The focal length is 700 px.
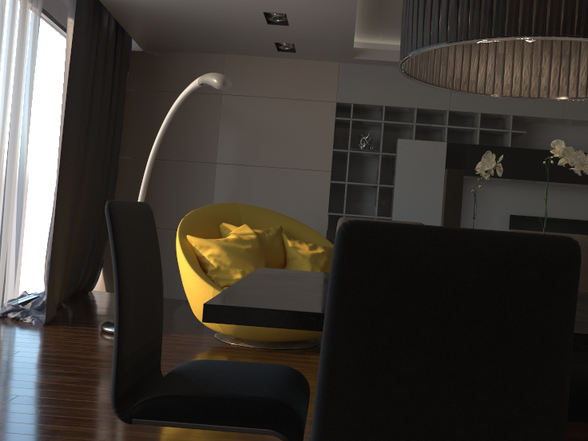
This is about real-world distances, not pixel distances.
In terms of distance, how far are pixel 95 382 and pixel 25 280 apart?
271cm

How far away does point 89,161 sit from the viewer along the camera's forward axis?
617 cm

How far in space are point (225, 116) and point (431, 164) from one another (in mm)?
2120

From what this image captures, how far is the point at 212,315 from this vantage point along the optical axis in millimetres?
1512

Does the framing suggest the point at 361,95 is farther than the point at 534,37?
Yes

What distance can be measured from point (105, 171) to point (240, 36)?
5.99 ft

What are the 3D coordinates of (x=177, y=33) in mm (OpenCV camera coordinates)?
(-1053, -1698, 6407)

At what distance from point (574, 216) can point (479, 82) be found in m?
5.59

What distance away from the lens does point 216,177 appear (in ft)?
23.2

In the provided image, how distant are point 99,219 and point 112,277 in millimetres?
789

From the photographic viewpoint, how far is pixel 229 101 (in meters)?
7.07

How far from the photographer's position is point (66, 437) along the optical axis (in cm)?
289

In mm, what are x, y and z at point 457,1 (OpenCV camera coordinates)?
(402, -538, 1695)

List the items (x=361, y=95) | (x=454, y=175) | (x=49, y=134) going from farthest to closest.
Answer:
(x=361, y=95), (x=49, y=134), (x=454, y=175)

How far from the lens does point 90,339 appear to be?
4863 millimetres

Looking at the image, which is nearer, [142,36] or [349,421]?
[349,421]

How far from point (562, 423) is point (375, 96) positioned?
20.1 ft

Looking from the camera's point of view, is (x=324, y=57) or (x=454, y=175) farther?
(x=324, y=57)

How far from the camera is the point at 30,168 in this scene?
238 inches

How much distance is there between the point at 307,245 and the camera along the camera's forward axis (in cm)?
557

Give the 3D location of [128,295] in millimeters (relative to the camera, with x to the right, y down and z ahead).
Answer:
(-431, 194, 1866)

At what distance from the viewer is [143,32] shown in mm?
6463

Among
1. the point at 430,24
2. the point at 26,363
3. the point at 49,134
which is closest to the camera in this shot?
the point at 430,24
